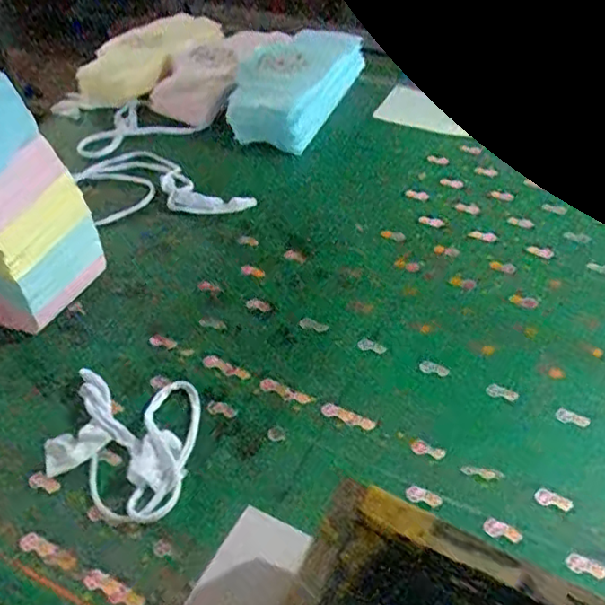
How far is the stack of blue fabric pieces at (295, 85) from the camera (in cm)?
108.3
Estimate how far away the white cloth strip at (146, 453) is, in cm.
62.9
